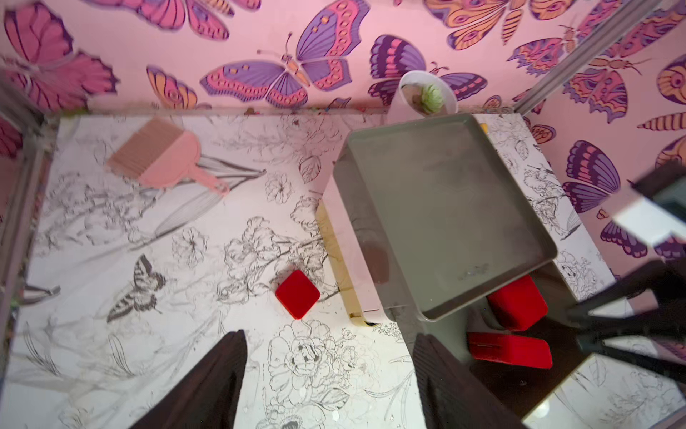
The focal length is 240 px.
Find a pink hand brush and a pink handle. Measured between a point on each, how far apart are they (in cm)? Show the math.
Pink hand brush: at (158, 157), depth ≈ 43.3 cm
Pink handle: at (198, 174), depth ≈ 44.1 cm
Gap across the image ≈ 7.4 cm
Depth gap = 44.1 - 43.3 = 0.8 cm
Straight-line distance = √(gap across the image² + depth gap²) = √(7.4² + 0.8²) = 7.4 cm
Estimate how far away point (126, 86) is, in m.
0.432
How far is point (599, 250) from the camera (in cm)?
62.2
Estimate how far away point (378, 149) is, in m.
0.278
